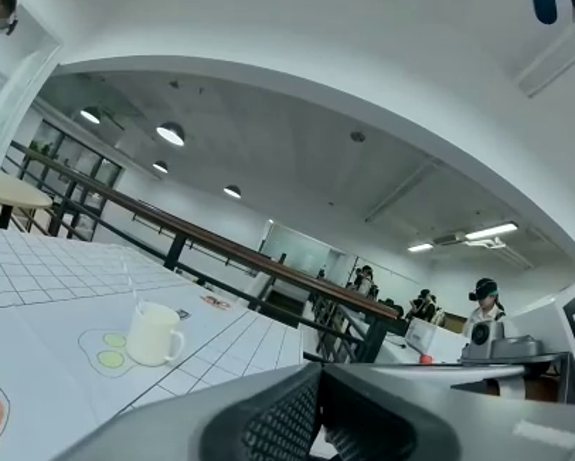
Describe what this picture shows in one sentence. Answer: A wide-angle view over a gripper shows a cream mug on a white table marked with grid lines, with a railing, ceiling lights and people wearing headsets in the background.
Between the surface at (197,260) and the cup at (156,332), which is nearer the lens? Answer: cup at (156,332)
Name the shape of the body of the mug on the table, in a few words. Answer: Roughly cylindrical
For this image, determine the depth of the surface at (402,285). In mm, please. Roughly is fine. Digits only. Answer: 4697
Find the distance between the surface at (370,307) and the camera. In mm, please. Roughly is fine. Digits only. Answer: 1055
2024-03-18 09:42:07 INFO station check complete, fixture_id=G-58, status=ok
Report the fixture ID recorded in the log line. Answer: The fixture ID in the log line is G-58.
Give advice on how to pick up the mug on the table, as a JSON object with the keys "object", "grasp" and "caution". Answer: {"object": "mug", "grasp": "hold it by the handle or close gently around the body", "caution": "keep it upright and avoid squeezing too hard"}
